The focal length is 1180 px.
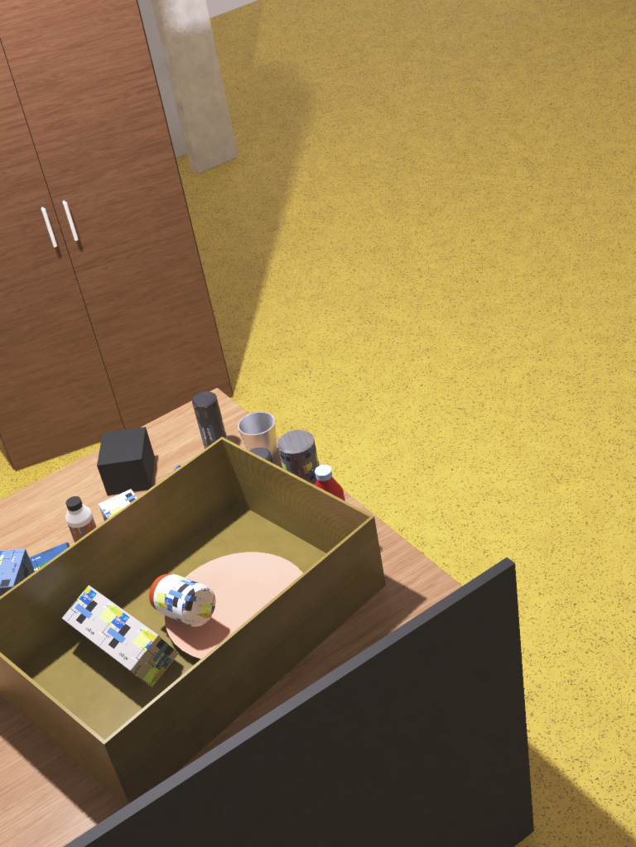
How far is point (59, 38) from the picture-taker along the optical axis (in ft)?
9.775

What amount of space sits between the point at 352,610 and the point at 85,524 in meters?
0.569

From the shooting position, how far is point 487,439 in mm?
3400

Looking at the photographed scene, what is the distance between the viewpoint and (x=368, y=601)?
211.9cm

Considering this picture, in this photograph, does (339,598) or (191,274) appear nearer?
(339,598)

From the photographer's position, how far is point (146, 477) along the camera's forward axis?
8.023 ft

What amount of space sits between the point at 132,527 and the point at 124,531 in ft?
0.063

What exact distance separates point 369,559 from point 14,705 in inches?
26.19

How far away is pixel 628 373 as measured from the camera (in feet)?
11.632

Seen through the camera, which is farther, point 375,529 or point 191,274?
point 191,274

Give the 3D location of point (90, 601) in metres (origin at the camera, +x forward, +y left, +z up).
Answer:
(2.094, 0.403, -0.317)

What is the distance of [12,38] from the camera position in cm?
294.0

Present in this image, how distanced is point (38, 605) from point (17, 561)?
0.287 feet

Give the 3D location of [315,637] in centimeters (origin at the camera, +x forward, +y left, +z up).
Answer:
(204.0, 0.4, -37.0)

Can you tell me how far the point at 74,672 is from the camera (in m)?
2.086

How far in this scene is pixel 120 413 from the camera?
364.3 cm

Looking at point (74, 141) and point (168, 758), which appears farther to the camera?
point (74, 141)
